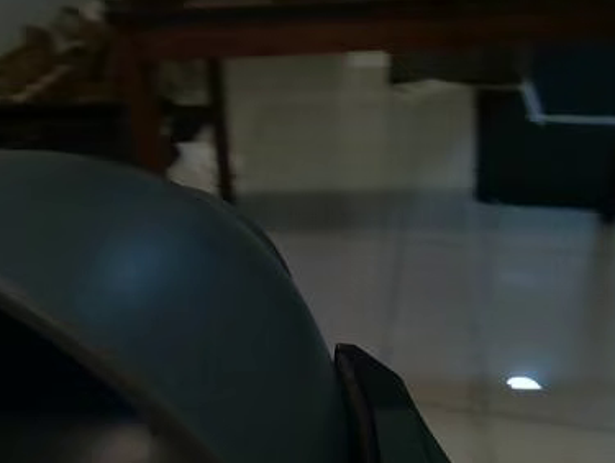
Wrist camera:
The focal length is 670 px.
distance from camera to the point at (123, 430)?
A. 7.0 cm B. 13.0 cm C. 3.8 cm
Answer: B
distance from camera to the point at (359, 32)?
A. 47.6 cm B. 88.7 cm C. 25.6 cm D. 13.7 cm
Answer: B
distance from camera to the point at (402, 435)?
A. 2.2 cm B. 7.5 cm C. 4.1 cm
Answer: B
